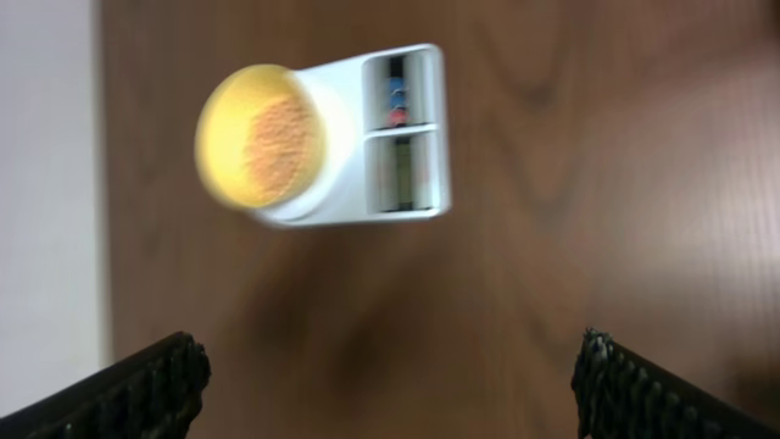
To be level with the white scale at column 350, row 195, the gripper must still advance 25.8 cm.
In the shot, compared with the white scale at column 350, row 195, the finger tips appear lower.
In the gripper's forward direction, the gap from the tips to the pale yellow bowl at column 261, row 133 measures 29.8 cm.
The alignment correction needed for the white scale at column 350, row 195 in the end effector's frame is 3.8 cm to the left and 6.4 cm down.
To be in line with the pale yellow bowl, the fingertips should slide 12.4 cm to the left.
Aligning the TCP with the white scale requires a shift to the left.
